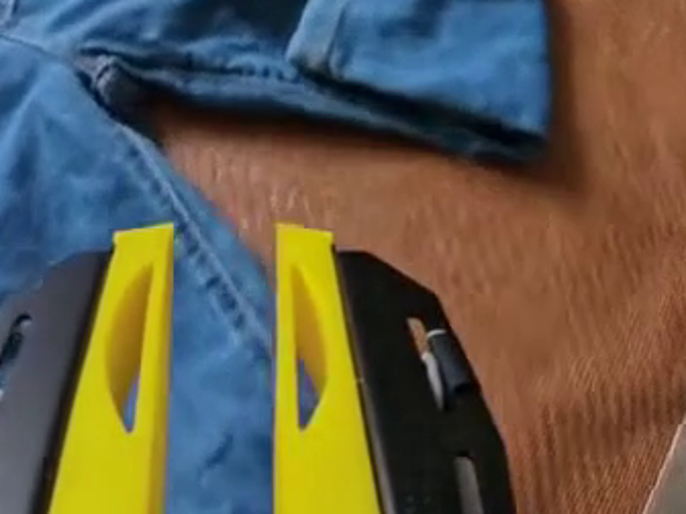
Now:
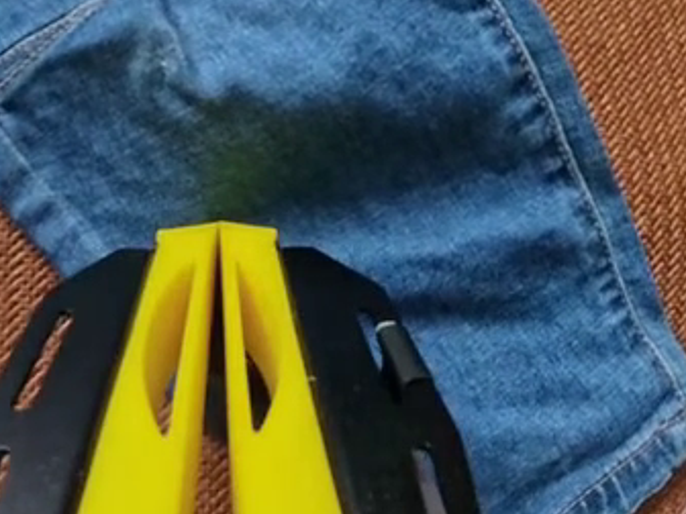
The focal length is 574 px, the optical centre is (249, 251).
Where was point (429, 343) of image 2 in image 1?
out of view
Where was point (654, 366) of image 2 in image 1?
out of view
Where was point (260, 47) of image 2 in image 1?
hidden
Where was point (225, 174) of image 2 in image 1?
out of view
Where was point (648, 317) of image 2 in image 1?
out of view
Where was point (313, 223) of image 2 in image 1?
out of view
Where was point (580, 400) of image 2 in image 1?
out of view
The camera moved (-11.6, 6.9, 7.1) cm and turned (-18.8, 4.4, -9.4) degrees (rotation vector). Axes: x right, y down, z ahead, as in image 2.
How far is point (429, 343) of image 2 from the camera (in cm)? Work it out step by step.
Same point in image 1: out of view, so can't triangulate
Estimated depth: about 18.1 cm
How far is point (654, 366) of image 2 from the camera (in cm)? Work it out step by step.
Same point in image 1: out of view, so can't triangulate
Estimated depth: about 18.1 cm
